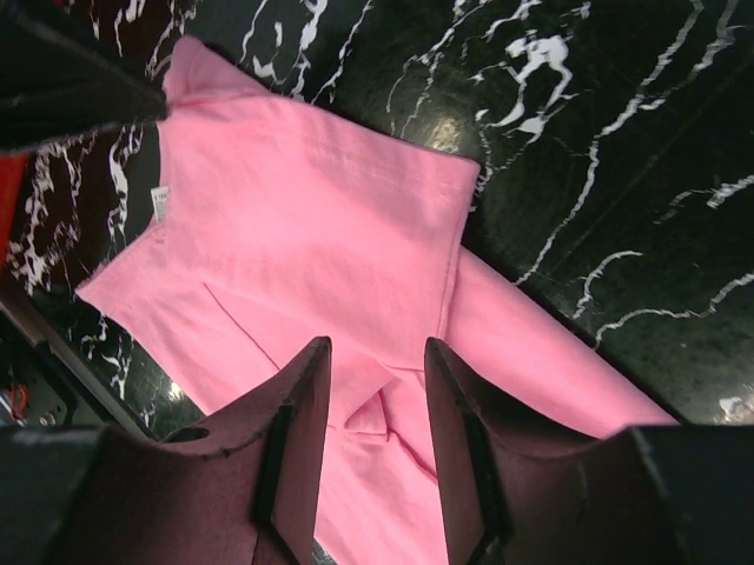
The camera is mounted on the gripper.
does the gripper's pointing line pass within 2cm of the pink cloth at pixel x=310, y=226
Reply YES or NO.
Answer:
NO
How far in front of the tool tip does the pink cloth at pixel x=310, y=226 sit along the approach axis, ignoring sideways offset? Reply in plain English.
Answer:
The along-axis distance from the fingertips to the pink cloth at pixel x=310, y=226 works out to 10.1cm.
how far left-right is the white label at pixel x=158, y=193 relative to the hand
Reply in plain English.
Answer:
The lateral offset of the white label at pixel x=158, y=193 from the gripper fingertips is 15.0cm left.
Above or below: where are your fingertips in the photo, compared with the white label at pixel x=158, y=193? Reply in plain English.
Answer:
The fingertips appear below the white label at pixel x=158, y=193 in the photo.
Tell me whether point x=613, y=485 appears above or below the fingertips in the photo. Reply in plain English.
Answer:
Point x=613, y=485 appears below the fingertips in the photo.
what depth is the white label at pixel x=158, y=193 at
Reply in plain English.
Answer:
Looking through the camera, the white label at pixel x=158, y=193 is about 31.3cm away.
